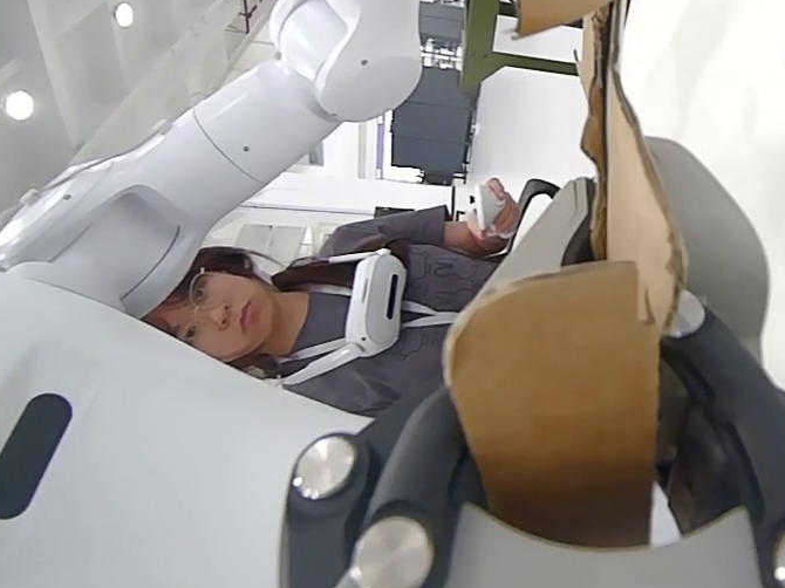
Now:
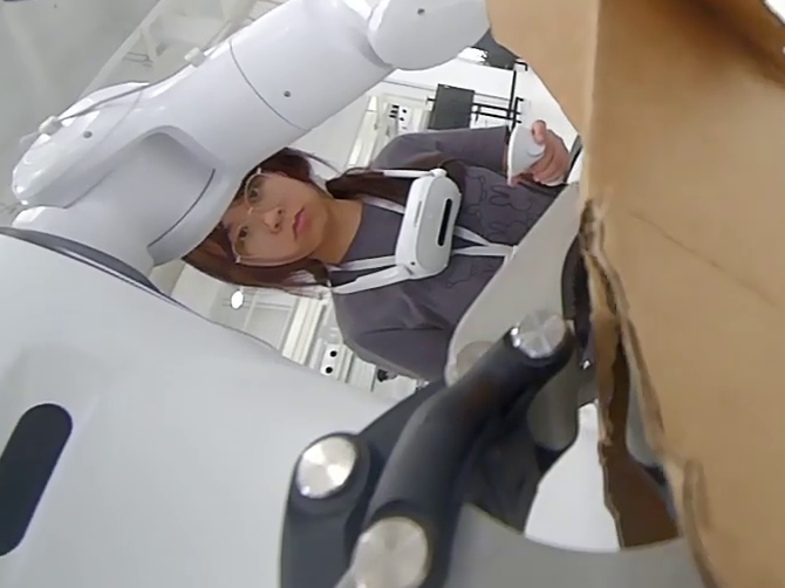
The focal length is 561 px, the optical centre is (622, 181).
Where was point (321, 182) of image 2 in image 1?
[266, 276]
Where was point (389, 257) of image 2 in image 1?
[339, 339]
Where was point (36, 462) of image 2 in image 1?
[40, 442]
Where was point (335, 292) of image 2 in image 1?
[285, 383]
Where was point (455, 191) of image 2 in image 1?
[400, 267]
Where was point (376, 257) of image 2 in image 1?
[326, 341]
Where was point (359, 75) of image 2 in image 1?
[307, 130]
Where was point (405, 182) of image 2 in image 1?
[351, 265]
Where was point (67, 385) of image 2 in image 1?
[69, 380]
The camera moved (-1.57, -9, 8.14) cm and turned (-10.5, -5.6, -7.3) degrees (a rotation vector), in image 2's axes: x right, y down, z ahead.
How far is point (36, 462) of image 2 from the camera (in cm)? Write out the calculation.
Same point in image 1: (40, 442)
Lens distortion: too large to triangulate
Depth ≈ 25.1 cm
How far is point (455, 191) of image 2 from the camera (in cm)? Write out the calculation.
Same point in image 1: (400, 267)
Lens distortion: small
With the camera's turn undone = (400, 267) rotated by (10.5, 5.6, 7.3) degrees = (460, 138)
Shift in y = 138 - 191 = -53 px
Pixels from centre = 138 - 181 = -43 px
Depth = (focal length * move down - pixels from centre * move ahead) / shift = (561 * (-9) - (-43) * 8.14) / (-53) = (-5049 - (-350.02)) / (-53) = -4698.98 / (-53) = 88.7 cm
